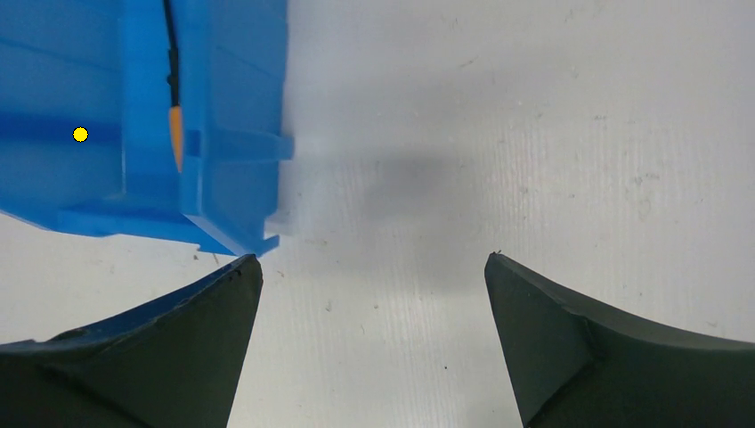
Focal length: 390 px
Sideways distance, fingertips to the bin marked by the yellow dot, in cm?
Left: 19.7cm
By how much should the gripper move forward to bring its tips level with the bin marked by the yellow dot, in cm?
12.3cm
